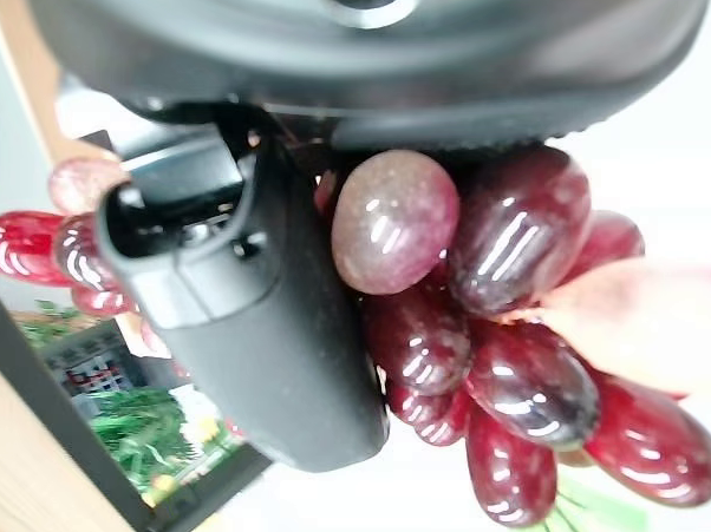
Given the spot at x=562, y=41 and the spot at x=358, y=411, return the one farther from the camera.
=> spot at x=358, y=411
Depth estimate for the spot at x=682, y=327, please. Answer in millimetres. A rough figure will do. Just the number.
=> 65
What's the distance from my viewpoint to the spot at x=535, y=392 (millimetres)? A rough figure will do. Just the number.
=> 67
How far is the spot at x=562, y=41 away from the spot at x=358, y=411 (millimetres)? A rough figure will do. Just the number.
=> 75
